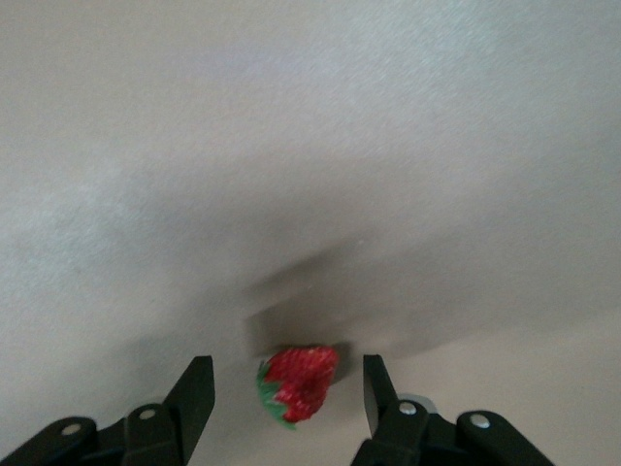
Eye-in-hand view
The actual distance between the point at (x=489, y=163) and the point at (x=571, y=424) is close to 13.8 centimeters.
For the point at (x=571, y=424) versus the point at (x=489, y=163), the deeper object is the point at (x=571, y=424).
From the viewpoint of this photo, the point at (x=542, y=86) is 14.6 centimeters away.
The point at (x=280, y=57) lies at roughly 14.6 centimeters from the camera.
The point at (x=280, y=57) and the point at (x=507, y=302) sit about 14.3 centimeters from each other.
The estimated depth of the point at (x=356, y=298) from the camera is 16.9 centimeters.
The camera depth at the point at (x=507, y=302) is 16.8 centimeters.
